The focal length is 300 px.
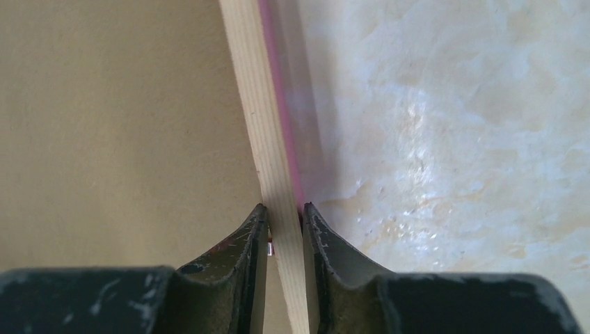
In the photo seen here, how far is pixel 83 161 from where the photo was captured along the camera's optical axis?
0.173 m

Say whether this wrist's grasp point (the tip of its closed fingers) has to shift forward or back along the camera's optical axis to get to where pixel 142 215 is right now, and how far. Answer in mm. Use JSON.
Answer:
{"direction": "forward", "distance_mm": 28}

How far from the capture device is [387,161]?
5.75 inches

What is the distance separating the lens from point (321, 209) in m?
0.158

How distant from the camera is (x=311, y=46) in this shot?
5.41 inches

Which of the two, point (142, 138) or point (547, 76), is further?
point (142, 138)

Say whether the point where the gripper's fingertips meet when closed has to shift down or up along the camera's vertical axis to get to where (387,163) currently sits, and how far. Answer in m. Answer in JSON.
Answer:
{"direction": "up", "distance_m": 0.023}

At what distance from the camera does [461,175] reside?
5.61 inches

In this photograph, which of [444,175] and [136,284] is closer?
[136,284]

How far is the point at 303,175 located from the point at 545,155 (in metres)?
0.111

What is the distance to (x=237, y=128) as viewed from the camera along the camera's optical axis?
6.04 inches

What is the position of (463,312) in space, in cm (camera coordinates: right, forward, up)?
(1.7, 3.0, -1.5)

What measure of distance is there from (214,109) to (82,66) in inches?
2.98

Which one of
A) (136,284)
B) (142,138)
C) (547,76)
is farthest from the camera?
(142,138)

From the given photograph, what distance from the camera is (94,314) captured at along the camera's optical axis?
0.099ft

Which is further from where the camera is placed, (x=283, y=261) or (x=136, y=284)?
(x=283, y=261)

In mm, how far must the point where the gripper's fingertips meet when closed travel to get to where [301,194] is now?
11

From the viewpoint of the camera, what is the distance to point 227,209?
0.167 meters

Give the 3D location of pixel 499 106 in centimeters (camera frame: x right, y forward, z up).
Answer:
(9.1, 13.2, 2.8)

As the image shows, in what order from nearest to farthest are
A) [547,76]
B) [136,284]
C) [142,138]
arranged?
[136,284] < [547,76] < [142,138]

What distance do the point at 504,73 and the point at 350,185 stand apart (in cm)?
8.3

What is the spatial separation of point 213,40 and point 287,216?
92 mm

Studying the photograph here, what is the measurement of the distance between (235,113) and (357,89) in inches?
2.40

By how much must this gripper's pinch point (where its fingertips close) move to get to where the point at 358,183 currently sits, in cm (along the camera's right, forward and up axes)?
(3.6, 0.2, 1.3)

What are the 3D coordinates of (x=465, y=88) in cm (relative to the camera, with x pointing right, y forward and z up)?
(7.5, 13.2, 3.6)

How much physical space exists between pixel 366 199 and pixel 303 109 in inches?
2.16

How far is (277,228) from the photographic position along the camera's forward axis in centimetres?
14.6
